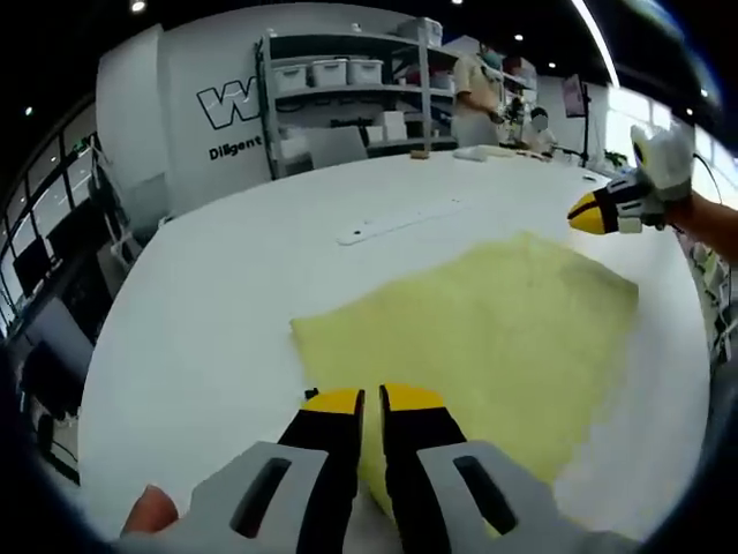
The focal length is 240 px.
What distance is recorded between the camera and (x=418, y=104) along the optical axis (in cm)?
251.1

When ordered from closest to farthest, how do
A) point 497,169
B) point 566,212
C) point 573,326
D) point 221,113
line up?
1. point 573,326
2. point 566,212
3. point 497,169
4. point 221,113

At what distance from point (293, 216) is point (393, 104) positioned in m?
2.775

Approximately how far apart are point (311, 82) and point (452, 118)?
1.241 m

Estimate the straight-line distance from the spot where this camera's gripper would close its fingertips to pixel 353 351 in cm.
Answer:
5.9

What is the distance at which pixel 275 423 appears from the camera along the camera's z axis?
139mm

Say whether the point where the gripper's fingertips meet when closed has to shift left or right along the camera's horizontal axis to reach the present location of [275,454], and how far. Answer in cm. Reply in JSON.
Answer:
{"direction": "left", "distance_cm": 2.7}

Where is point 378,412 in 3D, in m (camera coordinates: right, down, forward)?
(0.003, 0.086, 0.138)

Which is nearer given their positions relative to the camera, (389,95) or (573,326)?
(573,326)

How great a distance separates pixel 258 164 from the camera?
79.66 inches

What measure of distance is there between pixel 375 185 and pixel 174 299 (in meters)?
0.498

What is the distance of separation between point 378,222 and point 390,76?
2.928 m

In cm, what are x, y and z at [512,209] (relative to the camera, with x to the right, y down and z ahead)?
(27.4, -13.3, 41.6)

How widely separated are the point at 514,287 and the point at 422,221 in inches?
7.84

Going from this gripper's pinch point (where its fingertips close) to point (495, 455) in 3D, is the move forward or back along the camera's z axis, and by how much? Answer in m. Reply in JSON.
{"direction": "back", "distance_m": 0.073}

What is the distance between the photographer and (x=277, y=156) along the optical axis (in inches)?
61.66

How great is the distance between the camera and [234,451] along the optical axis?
116 millimetres

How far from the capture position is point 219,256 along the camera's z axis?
1.130 feet

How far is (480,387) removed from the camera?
0.145 m

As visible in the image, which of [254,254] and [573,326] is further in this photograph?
[254,254]

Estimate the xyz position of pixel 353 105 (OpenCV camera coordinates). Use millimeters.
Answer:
(-231, -1885, 2216)

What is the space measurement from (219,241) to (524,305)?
48.7 centimetres

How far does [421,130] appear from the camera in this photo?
2298 mm

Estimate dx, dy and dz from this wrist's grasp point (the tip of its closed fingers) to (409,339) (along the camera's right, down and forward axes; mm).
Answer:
(31, -1, 63)

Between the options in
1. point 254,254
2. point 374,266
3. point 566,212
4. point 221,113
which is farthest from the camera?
point 221,113

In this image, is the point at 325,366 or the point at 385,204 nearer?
the point at 325,366

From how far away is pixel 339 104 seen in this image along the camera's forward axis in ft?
6.986
